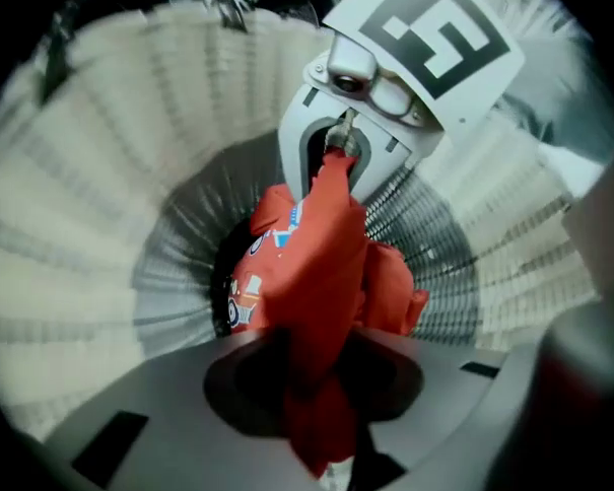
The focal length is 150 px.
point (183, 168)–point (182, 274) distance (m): 0.122
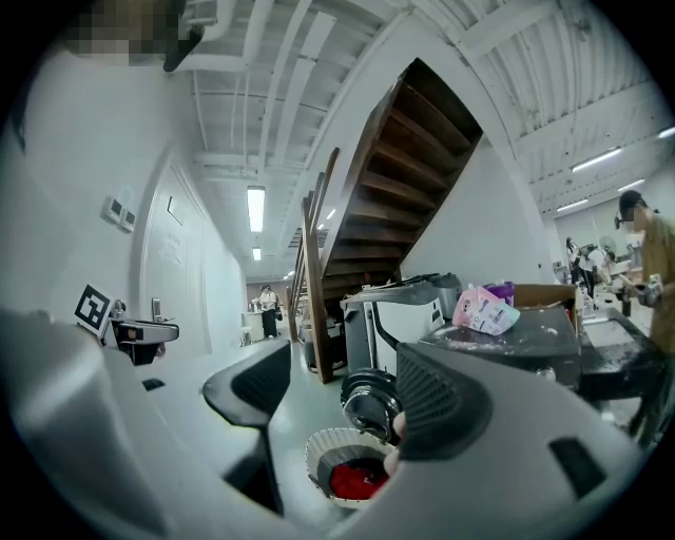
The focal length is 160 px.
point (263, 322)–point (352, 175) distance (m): 4.340
